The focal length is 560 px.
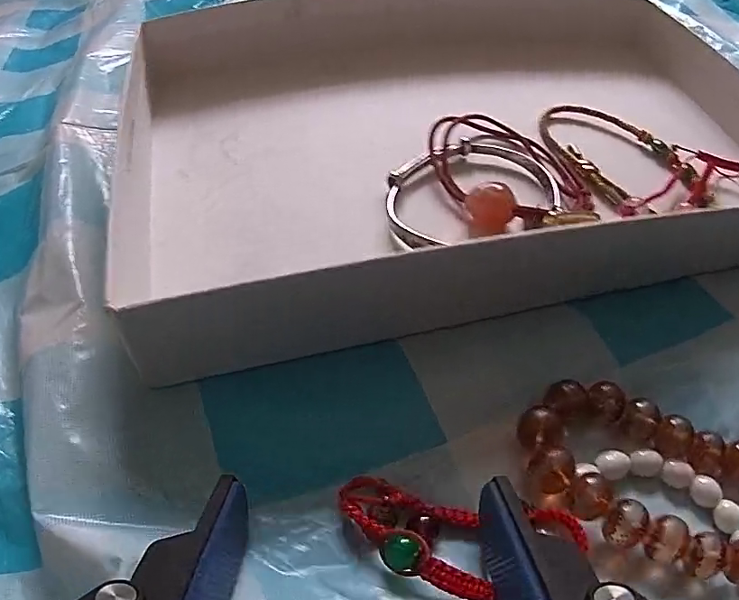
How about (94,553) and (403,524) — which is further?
(403,524)

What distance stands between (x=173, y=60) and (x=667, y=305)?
235 millimetres

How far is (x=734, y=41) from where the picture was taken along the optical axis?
0.291 meters

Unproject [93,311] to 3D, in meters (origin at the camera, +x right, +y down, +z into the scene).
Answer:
(-0.081, 0.002, 0.149)

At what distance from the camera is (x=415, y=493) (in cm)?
12.6

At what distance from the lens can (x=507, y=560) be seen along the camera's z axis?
0.302ft

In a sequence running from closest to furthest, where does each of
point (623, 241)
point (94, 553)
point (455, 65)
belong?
point (94, 553) → point (623, 241) → point (455, 65)

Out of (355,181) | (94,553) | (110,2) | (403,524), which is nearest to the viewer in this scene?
(94,553)

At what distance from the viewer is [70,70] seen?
28.1 centimetres

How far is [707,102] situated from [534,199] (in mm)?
158

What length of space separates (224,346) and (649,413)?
0.371 ft

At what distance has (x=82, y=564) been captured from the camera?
9.5 cm

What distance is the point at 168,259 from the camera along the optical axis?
0.577 feet

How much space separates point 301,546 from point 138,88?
18.9 cm

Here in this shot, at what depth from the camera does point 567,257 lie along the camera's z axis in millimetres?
147

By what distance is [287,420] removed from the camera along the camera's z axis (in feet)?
0.454

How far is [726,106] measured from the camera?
0.241 m

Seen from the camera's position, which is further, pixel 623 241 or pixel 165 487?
pixel 623 241

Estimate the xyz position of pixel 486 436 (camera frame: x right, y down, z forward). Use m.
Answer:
(0.030, 0.034, 0.136)

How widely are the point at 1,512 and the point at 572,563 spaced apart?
0.139 metres

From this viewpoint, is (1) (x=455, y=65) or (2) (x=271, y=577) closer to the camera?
(2) (x=271, y=577)

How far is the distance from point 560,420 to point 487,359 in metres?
0.028

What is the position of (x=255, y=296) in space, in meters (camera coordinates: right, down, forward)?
(-0.026, -0.001, 0.126)
